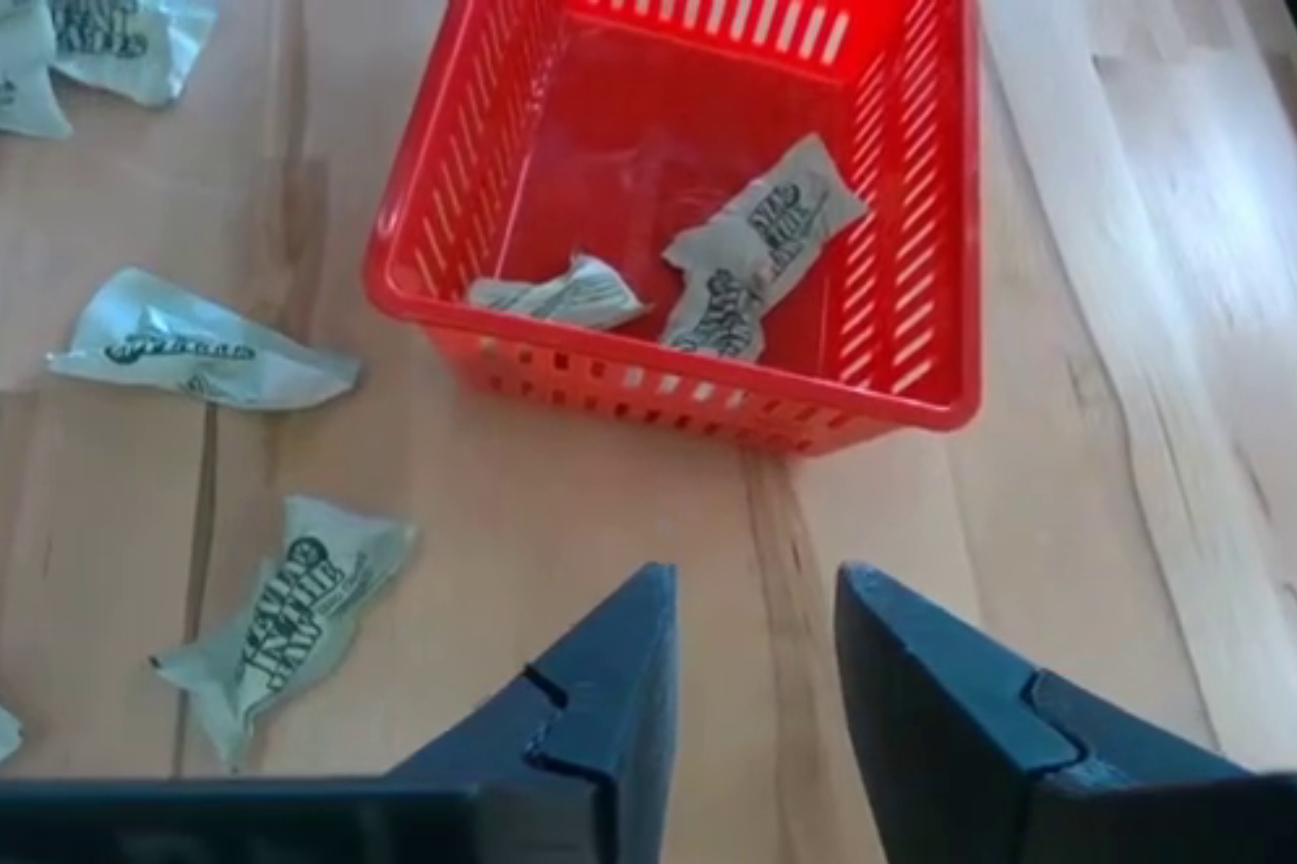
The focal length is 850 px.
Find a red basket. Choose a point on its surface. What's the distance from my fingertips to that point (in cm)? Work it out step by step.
Where the fingertips would meet: at (776, 610), depth ≈ 10.9 cm
Red basket: at (609, 108), depth ≈ 23.6 cm
Ahead = object depth - fingertip depth = 23.6 - 10.9 = 12.7 cm
Right of the fingertips ≈ -3.4 cm
Down from the fingertips ≈ -11.8 cm
Distance = sqrt(ahead^2 + right^2 + down^2) = sqrt(12.7^2 + (-3.4)^2 + (-11.8)^2) = 17.7 cm
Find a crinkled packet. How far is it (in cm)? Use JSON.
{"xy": [272, 651], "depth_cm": 16.6}
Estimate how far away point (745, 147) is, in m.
0.240
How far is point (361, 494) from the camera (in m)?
0.187
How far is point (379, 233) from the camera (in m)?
0.146
